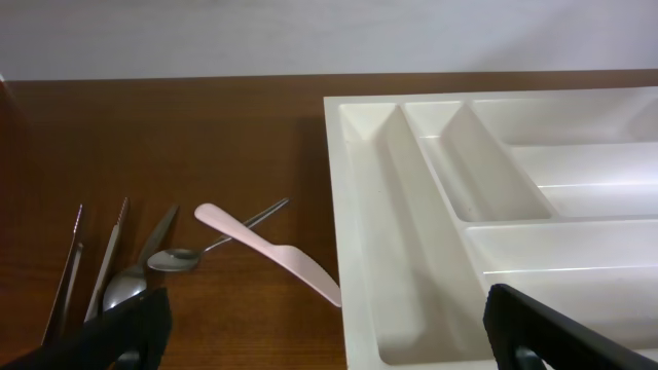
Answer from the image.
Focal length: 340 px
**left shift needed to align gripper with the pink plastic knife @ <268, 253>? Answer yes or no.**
yes

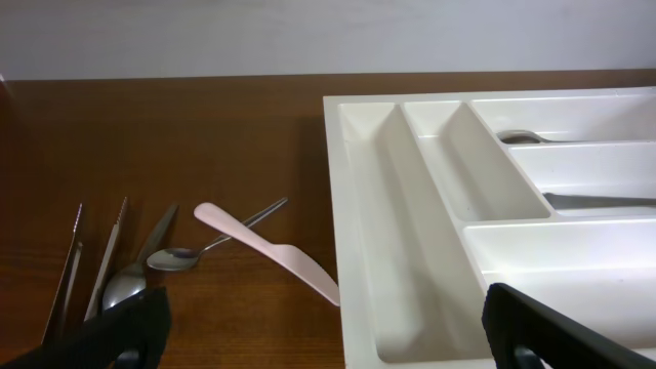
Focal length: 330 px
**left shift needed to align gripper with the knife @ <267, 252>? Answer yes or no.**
yes

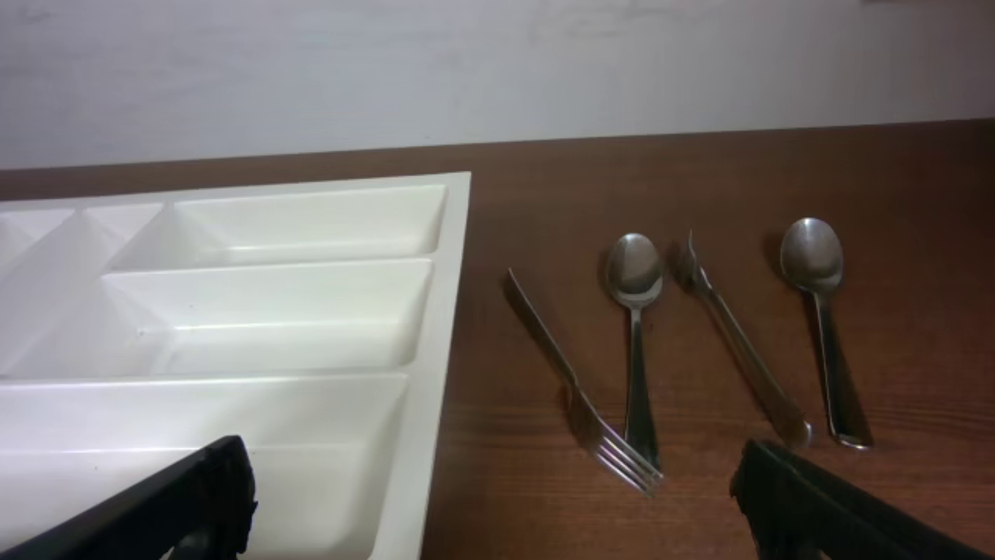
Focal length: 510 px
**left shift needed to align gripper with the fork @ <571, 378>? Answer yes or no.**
no

